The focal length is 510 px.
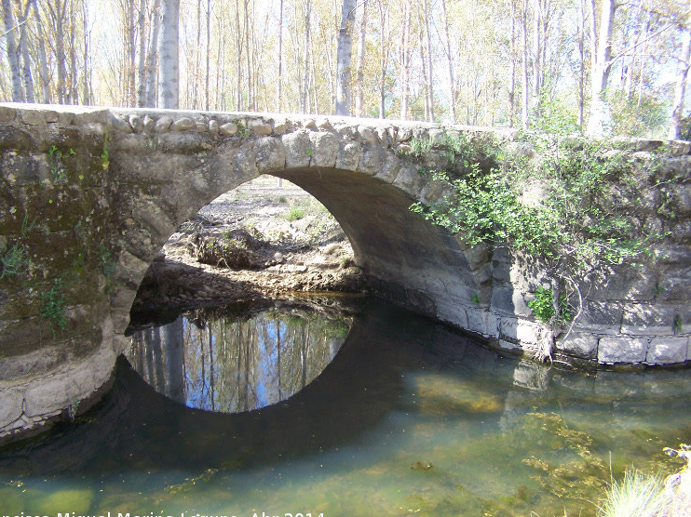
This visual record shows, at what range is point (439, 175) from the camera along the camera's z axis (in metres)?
6.03

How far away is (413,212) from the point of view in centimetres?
652

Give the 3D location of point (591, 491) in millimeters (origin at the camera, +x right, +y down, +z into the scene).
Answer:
(1803, 1708, 3753)

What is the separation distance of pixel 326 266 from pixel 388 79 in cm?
1025

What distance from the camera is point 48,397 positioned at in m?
4.09

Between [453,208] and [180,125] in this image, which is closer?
[180,125]

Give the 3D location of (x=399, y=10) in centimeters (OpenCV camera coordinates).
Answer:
(178, -826, 1686)

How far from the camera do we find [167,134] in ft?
15.5

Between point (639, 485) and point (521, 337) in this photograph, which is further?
point (521, 337)

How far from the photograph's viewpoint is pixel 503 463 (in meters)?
4.12

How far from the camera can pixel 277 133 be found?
523cm

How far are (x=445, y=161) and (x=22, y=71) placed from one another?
37.6 feet

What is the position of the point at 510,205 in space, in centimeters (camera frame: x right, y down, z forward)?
(197, -63, 607)

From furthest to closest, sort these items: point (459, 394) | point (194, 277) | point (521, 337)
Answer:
point (194, 277) > point (521, 337) > point (459, 394)

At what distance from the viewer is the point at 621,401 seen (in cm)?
533

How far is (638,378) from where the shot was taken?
5830mm

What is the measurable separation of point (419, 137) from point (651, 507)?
4305 millimetres

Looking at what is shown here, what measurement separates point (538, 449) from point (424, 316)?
12.3 feet

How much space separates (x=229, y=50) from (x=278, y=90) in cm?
817

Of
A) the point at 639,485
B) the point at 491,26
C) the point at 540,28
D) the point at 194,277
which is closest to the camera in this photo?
the point at 639,485

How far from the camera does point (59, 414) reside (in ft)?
13.7

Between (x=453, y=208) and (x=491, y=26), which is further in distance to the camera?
(x=491, y=26)

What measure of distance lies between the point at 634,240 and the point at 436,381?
108 inches
